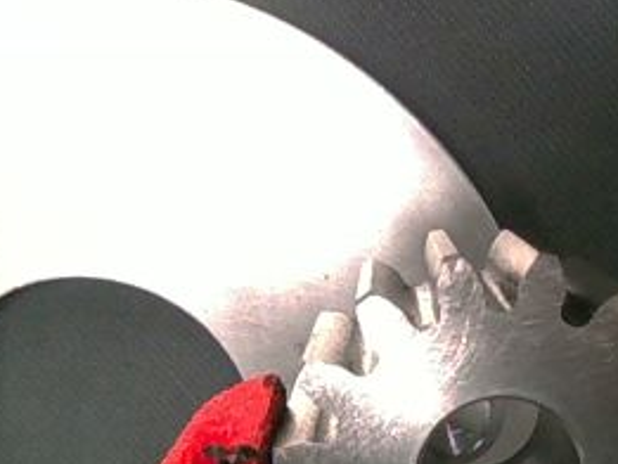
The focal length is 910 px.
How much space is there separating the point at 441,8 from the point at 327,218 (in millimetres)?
35

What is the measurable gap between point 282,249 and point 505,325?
57 mm

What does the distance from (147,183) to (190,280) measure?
0.015 m

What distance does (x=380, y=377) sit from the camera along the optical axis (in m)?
0.081

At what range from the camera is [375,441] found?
0.268ft

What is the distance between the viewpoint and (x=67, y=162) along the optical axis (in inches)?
5.25

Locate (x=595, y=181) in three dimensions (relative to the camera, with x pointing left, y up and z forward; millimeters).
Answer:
(-43, 8, 133)

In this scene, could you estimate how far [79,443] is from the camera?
14.9 cm

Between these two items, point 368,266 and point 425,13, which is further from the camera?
point 425,13

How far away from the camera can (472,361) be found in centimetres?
8.0

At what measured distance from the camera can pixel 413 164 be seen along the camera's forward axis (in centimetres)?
12.9

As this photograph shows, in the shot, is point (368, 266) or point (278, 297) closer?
point (368, 266)

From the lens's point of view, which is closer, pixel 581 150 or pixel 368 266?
pixel 368 266

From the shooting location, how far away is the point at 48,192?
5.30 inches

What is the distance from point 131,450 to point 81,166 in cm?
4.6

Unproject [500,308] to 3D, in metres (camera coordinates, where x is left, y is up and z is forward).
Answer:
(-0.017, -0.007, 0.080)

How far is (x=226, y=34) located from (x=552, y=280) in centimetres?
6.7

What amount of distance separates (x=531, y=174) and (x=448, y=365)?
0.060 m

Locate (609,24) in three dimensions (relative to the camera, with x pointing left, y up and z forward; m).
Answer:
(-0.044, 0.031, 0.128)

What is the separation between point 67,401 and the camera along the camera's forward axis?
148mm

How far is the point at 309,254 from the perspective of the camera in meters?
0.133
